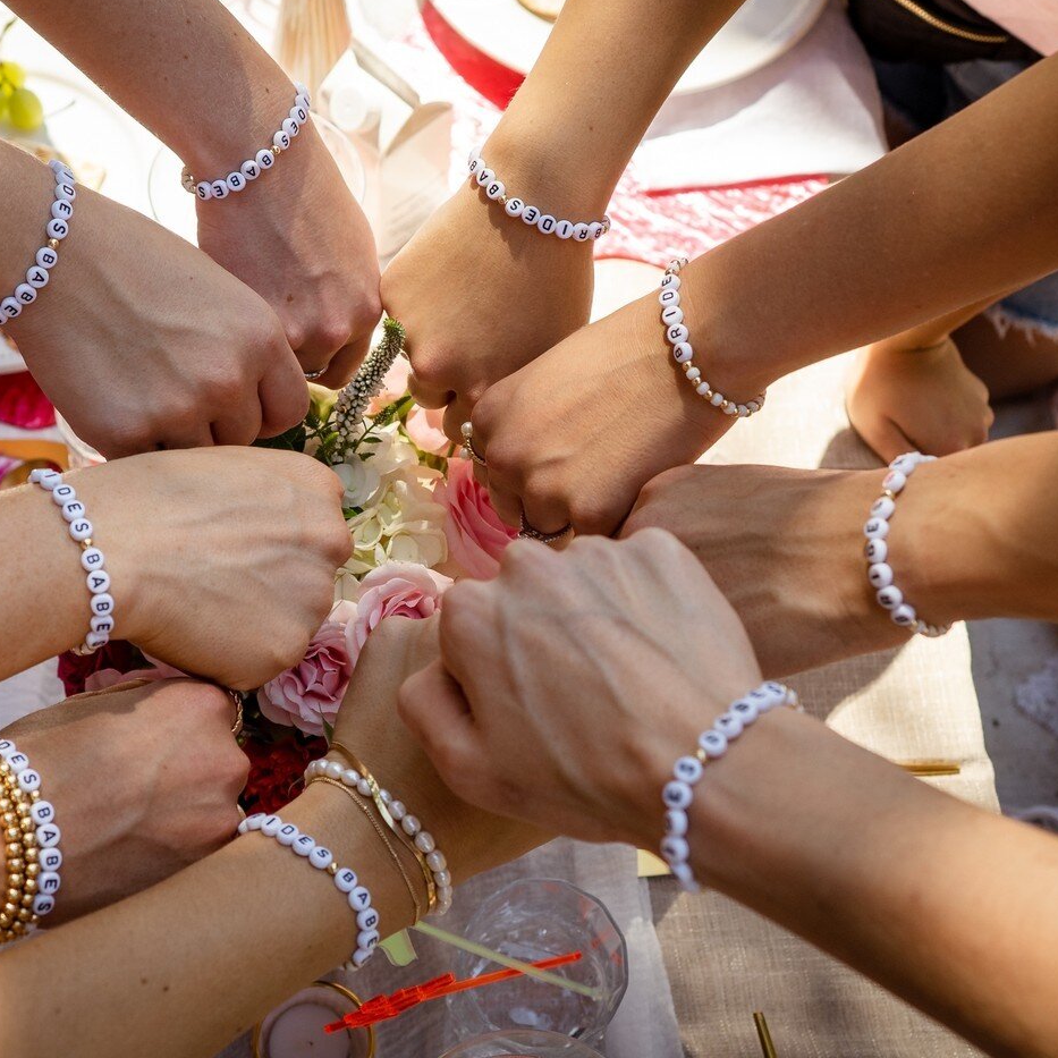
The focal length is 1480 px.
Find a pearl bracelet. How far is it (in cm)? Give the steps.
Location: (701, 761)
Edges: (663, 860), (768, 679)
Size in pixels = √((768 - 663)² + (860 - 679)²) = 209 px
Actual size ≈ 7.2 cm
Depth = focal length · actual size / size in pixels = 1480 · 7.2 / 209 = 51.0 cm
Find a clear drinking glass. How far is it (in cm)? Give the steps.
Location: (542, 939)
Edges: (448, 1014), (616, 923)
Size in pixels = √((616 - 448)² + (1014 - 923)²) = 191 px
Actual size ≈ 8.6 cm
Depth = focal length · actual size / size in pixels = 1480 · 8.6 / 191 = 66.6 cm
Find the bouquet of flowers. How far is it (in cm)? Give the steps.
Location: (381, 567)
Edges: (244, 807), (439, 415)
Size in pixels = √((439 - 244)² + (807 - 415)²) = 438 px
Actual size ≈ 20.1 cm
Depth = focal length · actual size / size in pixels = 1480 · 20.1 / 438 = 67.9 cm
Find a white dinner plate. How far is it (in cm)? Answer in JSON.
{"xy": [66, 129], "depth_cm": 91.0}
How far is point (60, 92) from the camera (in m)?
0.92
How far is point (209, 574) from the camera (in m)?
0.63
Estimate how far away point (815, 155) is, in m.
0.92
